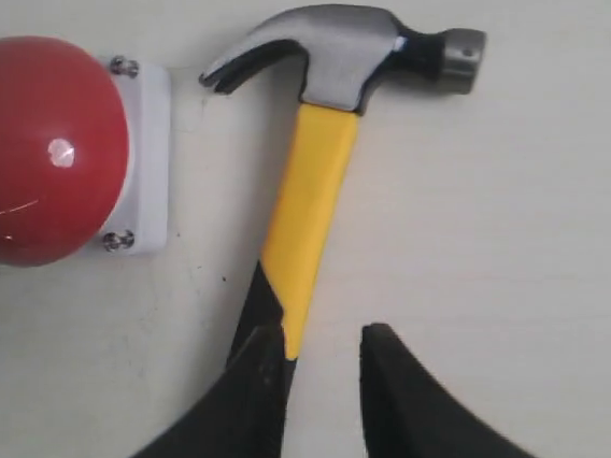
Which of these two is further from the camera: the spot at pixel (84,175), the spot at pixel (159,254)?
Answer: spot at pixel (159,254)
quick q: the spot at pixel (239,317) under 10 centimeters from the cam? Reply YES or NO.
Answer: NO.
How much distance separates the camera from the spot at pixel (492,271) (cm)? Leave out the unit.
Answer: 21.7
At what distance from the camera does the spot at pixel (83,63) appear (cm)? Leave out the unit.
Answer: 21.0
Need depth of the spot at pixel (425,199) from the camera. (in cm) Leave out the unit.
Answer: 22.2
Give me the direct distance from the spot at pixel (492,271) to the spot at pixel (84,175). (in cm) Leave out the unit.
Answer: 16.4
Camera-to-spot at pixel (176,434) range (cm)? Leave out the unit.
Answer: 7.7
